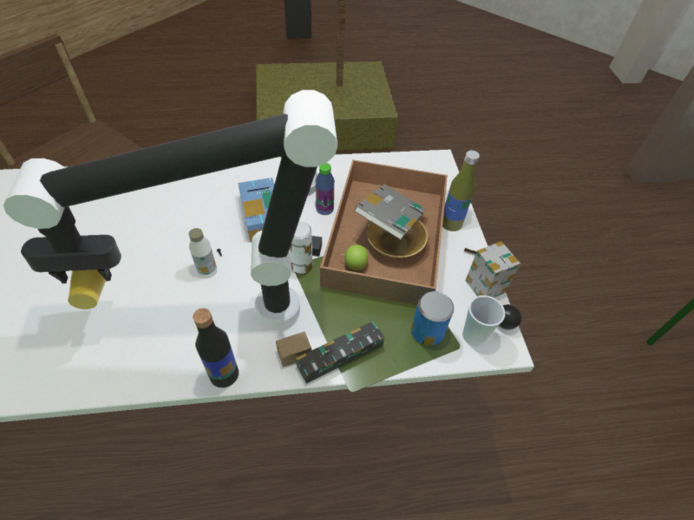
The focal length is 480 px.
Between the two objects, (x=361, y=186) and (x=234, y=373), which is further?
(x=361, y=186)

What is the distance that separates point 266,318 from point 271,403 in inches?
37.02

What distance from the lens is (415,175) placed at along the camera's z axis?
4.229 feet

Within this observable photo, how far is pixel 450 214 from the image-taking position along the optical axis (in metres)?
1.209

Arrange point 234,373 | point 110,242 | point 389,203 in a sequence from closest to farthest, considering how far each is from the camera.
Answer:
point 110,242, point 234,373, point 389,203

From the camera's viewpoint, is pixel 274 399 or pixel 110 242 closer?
pixel 110 242

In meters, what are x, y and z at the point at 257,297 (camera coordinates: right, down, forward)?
(-0.200, 0.084, 1.059)

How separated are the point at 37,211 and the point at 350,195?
2.506ft

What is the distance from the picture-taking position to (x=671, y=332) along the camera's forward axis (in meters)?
2.125

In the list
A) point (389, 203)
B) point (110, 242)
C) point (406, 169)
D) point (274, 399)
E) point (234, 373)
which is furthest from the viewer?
point (274, 399)

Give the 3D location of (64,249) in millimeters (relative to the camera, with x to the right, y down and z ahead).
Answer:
(-489, -19, 823)

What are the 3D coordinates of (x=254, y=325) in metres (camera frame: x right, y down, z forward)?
(-0.205, 0.145, 1.054)

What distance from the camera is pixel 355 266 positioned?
1118 mm

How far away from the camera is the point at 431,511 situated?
5.379 ft

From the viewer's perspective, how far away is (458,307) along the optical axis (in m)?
1.105

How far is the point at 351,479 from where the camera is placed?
1693 millimetres

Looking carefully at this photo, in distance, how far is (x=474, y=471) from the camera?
1.728 meters

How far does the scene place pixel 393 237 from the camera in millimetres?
1219

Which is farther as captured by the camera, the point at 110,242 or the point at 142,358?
the point at 142,358

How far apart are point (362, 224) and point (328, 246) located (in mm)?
177

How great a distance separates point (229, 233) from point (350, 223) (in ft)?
1.022

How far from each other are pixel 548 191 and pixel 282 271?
219.8cm

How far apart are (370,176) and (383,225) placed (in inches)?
10.91
